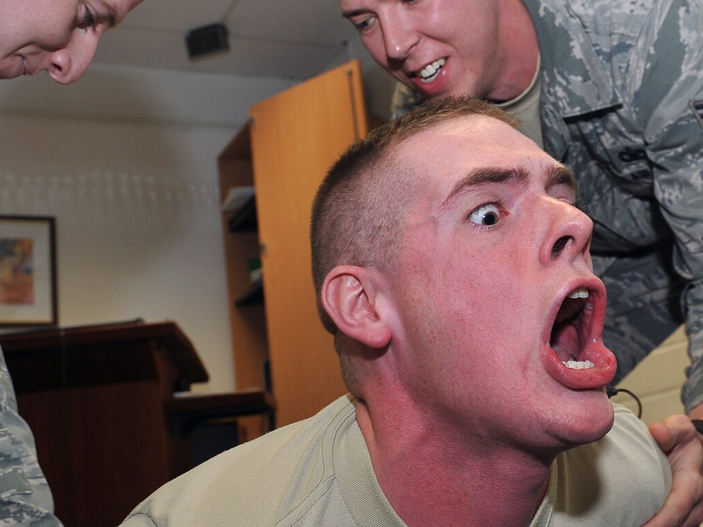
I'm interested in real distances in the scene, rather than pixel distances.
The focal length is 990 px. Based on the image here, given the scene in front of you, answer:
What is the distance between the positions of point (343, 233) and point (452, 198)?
0.16 m

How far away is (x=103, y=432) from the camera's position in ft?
8.31

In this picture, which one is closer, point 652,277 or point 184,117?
point 652,277

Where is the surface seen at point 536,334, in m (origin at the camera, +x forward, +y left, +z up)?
(0.97, -0.18, -0.07)

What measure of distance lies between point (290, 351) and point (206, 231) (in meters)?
1.30

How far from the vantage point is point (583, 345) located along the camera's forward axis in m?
1.06

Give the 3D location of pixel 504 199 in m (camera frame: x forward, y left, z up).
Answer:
(1.05, -0.16, 0.07)

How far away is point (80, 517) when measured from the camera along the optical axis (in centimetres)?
244

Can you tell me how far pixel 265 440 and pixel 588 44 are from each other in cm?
107

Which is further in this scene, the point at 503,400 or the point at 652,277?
the point at 652,277

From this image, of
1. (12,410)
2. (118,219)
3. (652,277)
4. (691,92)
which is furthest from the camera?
(118,219)

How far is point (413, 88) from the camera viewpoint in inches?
76.2

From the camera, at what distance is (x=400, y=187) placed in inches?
43.3

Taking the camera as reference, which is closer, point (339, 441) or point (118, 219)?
point (339, 441)

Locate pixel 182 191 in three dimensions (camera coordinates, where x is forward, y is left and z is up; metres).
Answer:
(5.40, 0.93, 0.39)

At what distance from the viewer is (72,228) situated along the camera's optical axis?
5.09 m

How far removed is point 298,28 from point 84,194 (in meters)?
1.42

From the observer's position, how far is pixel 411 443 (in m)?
1.02

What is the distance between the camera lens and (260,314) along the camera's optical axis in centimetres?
527

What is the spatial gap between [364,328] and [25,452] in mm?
523

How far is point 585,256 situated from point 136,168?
4.56 metres

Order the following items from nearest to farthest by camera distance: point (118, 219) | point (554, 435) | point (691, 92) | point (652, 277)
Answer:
point (554, 435) → point (691, 92) → point (652, 277) → point (118, 219)

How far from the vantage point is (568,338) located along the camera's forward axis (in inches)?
43.2
